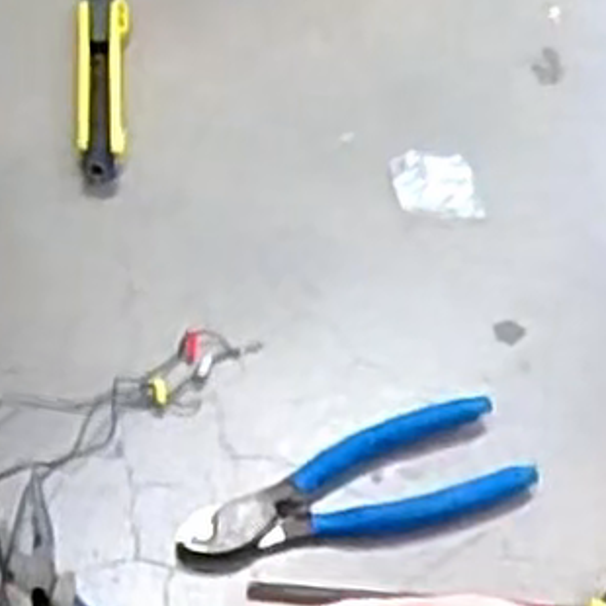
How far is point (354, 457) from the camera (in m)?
0.64
